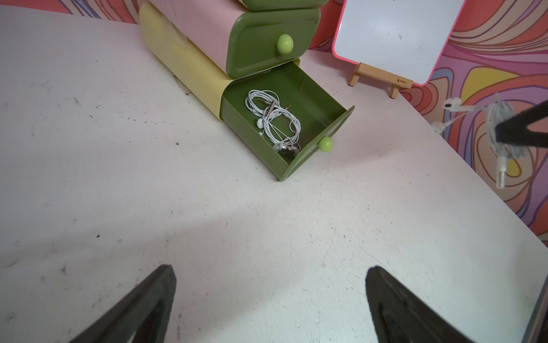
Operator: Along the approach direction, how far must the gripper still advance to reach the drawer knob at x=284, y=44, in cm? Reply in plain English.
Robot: Roughly 24.1 centimetres.
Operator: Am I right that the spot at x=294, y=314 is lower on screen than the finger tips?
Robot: Yep.
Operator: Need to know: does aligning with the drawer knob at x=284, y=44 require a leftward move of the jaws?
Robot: Nope.
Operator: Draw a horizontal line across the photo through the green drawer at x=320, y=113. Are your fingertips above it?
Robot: Nope.
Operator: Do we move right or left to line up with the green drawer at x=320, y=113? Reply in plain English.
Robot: The answer is right.
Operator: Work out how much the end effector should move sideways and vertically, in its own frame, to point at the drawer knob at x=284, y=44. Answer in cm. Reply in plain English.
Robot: Go 1.3 centimetres to the right and 11.1 centimetres up.
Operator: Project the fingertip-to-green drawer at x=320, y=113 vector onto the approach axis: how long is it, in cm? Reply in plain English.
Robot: That'd be 34.2 centimetres.
